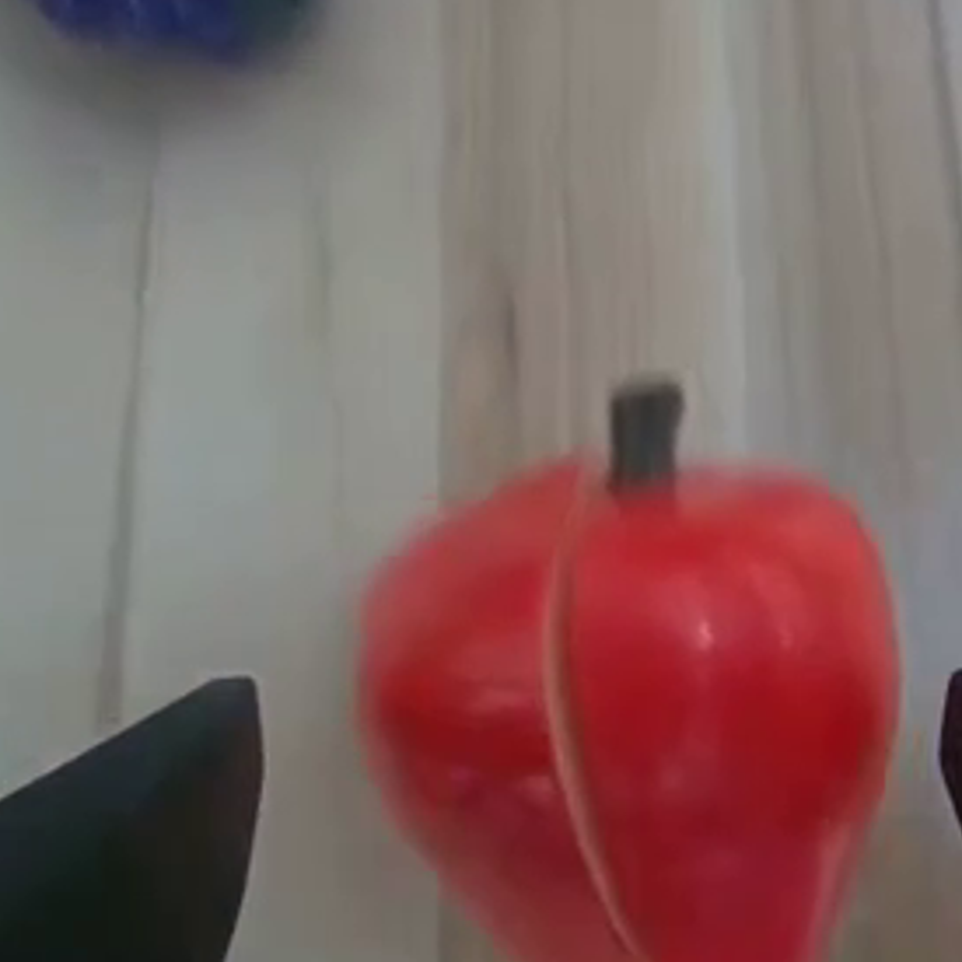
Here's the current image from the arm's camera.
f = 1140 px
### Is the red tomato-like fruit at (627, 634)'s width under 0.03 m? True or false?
false

